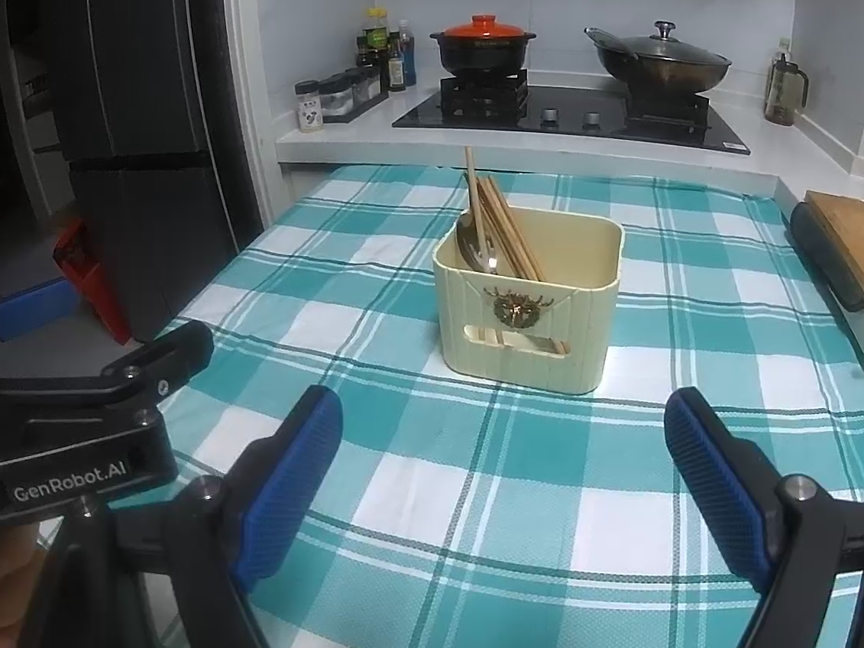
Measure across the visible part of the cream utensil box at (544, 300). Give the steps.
Real size ~ 15.3 cm
Opposite edges: (436, 289), (613, 308)
Apparent size = sqrt((613 - 436)**2 + (308 - 289)**2) = 178 px
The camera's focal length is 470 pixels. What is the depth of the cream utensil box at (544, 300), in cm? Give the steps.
Depth = focal length * real size / apparent size = 470 * 15.3 / 178 = 40.4 cm
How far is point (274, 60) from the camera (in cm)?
86.5
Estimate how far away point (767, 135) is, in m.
0.97
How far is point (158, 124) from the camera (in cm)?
89.0
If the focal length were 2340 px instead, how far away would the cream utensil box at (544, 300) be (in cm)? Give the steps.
Depth = focal length * real size / apparent size = 2340 * 15.3 / 178 = 201.1 cm
